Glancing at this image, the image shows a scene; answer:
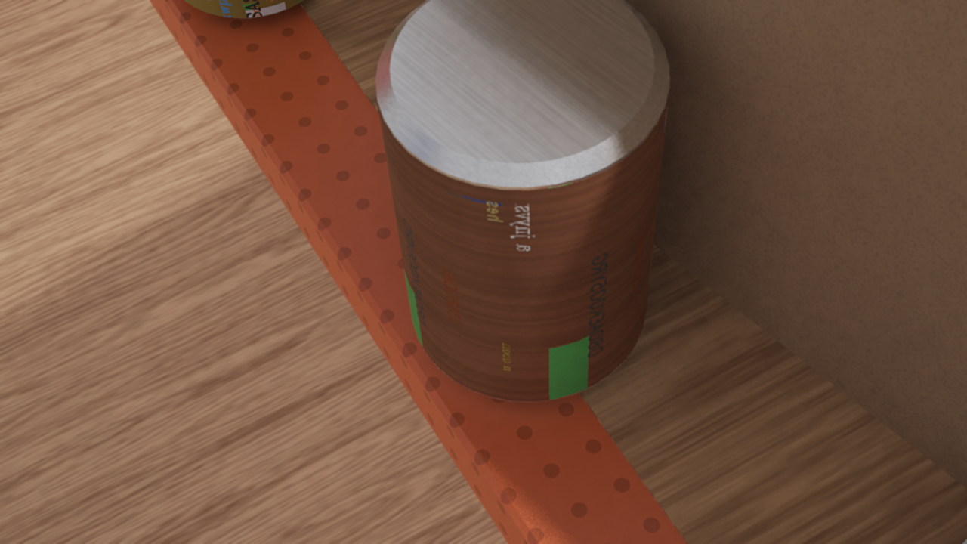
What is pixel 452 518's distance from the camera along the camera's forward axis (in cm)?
130.6

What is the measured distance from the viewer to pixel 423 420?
1372 millimetres

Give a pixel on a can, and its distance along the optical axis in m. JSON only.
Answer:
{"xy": [525, 186], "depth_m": 0.308}

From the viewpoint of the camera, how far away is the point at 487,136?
312 mm

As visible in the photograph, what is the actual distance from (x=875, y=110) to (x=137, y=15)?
1.572 metres

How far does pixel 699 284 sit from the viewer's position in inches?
16.45

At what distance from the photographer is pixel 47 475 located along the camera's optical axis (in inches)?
53.30

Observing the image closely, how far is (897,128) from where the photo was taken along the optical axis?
30.6 centimetres

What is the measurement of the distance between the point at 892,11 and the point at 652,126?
0.062 m

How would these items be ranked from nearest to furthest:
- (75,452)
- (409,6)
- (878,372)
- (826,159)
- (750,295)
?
(826,159), (878,372), (750,295), (409,6), (75,452)

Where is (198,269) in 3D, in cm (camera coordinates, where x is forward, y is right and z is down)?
(149.9, -32.7, -0.3)

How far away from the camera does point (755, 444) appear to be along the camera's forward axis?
0.384 metres

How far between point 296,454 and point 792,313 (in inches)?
40.29

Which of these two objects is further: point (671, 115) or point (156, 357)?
point (156, 357)

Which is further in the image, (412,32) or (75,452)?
(75,452)

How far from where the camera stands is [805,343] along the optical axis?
1.288 feet

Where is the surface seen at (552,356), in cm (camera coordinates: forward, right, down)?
(37.0, 2.0, 2.4)

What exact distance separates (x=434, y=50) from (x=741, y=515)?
157 mm
